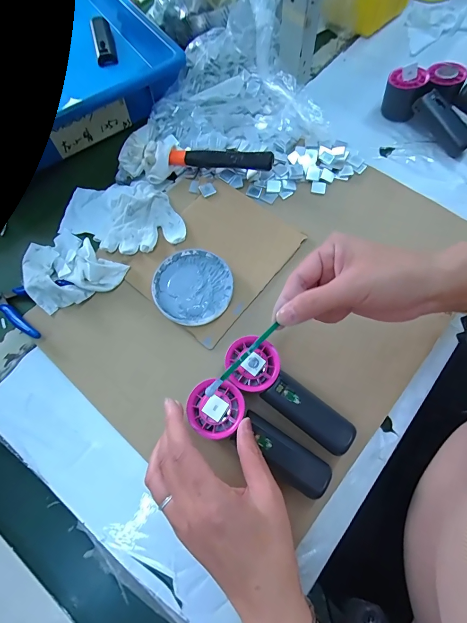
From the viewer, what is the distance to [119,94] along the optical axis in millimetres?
490

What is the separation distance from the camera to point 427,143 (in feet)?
1.603

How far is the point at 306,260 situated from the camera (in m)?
0.276

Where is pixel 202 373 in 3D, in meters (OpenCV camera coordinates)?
(-0.037, 0.075, 0.378)

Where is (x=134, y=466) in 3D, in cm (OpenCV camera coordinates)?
(-10.8, 16.9, 34.3)

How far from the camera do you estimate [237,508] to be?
23.0 centimetres

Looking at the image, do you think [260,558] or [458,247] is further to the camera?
[458,247]

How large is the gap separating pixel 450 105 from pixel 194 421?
57.8 cm

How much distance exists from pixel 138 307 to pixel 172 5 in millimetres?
564

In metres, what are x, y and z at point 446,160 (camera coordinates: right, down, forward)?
(0.321, -0.227, 0.475)

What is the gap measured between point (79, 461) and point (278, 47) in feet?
2.201

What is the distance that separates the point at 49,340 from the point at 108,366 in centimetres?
8.6

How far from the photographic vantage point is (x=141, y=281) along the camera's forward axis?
1.379ft

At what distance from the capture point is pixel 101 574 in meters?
0.309

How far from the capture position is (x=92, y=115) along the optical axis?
1.619 feet

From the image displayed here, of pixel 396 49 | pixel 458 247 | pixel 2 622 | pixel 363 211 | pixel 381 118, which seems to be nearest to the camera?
pixel 458 247

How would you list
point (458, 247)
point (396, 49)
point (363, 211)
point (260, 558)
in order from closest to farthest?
point (260, 558), point (458, 247), point (363, 211), point (396, 49)

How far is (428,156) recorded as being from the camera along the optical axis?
19.02 inches

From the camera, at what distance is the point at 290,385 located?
335mm

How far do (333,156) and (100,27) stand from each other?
530 millimetres

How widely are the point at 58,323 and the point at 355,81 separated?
23.91 inches

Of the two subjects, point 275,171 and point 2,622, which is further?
point 275,171

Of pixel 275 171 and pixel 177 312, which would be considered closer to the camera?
pixel 177 312
